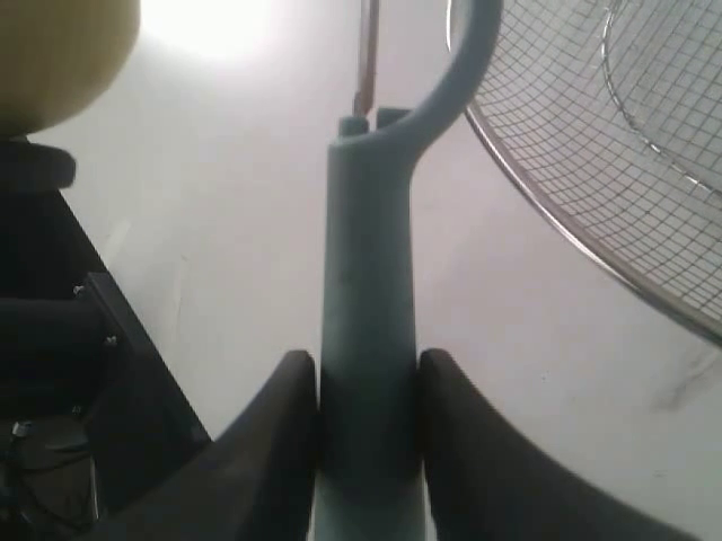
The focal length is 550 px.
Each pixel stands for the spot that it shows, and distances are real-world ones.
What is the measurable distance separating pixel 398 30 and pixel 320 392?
0.278 metres

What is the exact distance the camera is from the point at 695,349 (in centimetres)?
22.0

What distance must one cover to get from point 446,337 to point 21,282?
407 millimetres

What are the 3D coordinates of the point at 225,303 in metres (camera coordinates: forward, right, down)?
(0.393, -0.095, 0.040)

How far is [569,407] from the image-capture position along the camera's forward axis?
0.805 feet

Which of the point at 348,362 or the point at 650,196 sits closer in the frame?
the point at 348,362

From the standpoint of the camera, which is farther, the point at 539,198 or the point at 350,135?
the point at 539,198

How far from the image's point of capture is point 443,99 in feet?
0.402

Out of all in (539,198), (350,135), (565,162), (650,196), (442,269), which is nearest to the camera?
(350,135)

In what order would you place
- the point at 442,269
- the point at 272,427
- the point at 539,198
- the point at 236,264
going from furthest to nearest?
the point at 236,264 > the point at 442,269 > the point at 539,198 > the point at 272,427

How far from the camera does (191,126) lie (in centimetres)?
45.1

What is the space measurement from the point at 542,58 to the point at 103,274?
391mm

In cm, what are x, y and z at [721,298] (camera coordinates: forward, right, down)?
(21.8, 14.0, 2.0)

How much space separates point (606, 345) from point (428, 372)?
6.49 inches

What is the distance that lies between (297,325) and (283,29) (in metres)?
0.211

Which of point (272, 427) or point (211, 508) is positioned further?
point (272, 427)

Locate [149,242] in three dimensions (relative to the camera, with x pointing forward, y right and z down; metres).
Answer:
(0.459, -0.173, -0.004)

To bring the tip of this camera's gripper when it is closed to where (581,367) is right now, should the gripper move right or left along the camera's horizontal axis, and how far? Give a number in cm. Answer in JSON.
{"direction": "right", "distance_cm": 9.5}

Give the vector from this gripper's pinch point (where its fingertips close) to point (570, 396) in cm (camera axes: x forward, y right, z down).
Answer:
(12.6, 9.1, 3.1)

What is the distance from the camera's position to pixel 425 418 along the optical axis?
4.05 inches

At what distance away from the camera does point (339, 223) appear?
0.114m

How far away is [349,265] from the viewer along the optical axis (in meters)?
0.111

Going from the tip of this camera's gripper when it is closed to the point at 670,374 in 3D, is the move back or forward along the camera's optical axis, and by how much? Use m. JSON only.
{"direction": "forward", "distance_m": 0.104}

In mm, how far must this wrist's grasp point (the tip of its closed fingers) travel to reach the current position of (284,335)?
240

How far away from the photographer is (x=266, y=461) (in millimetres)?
78

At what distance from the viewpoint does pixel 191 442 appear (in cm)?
38.7

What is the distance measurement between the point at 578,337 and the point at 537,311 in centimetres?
2.1
